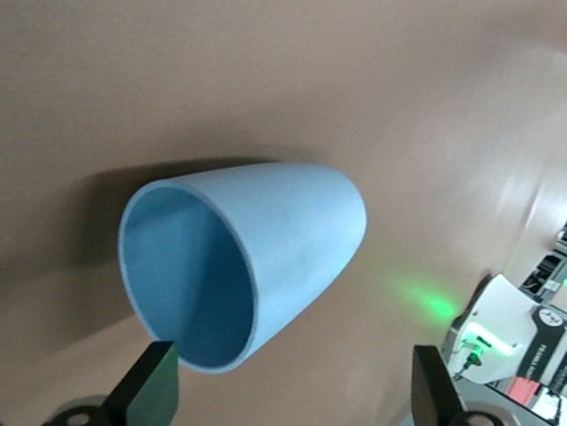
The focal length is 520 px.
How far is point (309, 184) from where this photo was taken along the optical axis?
0.225 meters

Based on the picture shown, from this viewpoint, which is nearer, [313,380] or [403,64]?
[403,64]

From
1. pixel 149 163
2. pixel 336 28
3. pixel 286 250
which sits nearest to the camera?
pixel 286 250

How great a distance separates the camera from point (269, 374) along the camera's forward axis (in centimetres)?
39.3

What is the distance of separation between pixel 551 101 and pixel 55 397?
694mm

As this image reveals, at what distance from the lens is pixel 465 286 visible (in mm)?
778

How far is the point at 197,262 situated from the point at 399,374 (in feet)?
1.790

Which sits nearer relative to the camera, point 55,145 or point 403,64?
point 55,145

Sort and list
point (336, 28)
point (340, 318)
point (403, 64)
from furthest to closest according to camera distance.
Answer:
point (340, 318) > point (403, 64) > point (336, 28)

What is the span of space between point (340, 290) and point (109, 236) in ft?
0.795

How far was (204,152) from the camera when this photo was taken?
23.6 cm

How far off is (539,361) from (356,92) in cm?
68.5

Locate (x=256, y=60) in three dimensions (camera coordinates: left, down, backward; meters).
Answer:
(0.012, -0.070, -0.234)

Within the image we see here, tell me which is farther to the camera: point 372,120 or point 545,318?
point 545,318

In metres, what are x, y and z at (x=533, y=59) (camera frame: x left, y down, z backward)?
(-0.276, -0.170, -0.540)

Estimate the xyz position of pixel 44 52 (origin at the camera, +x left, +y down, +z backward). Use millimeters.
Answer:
(74, -50, -165)

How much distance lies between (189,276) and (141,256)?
0.076 feet

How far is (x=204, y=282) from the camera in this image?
9.06 inches

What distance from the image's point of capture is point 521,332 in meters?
0.818

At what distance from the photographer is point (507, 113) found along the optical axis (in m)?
0.554

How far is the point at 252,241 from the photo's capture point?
179 millimetres

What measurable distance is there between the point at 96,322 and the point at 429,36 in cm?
27.1

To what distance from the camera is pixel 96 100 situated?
18.6 cm
